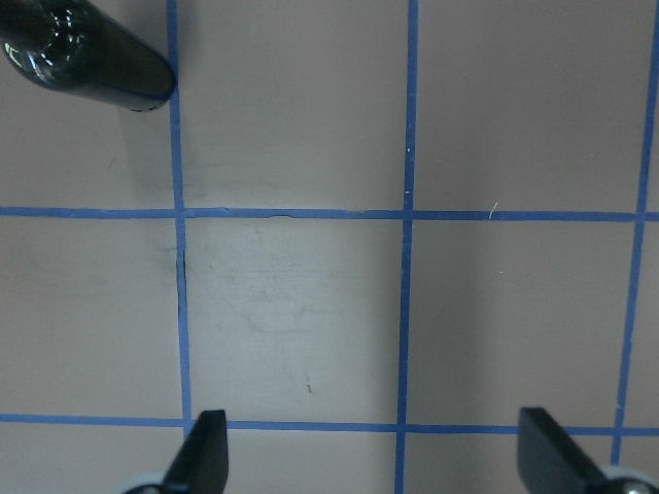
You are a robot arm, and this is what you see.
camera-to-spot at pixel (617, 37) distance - 470 mm
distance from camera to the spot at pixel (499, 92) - 480 mm
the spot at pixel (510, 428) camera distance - 530 mm
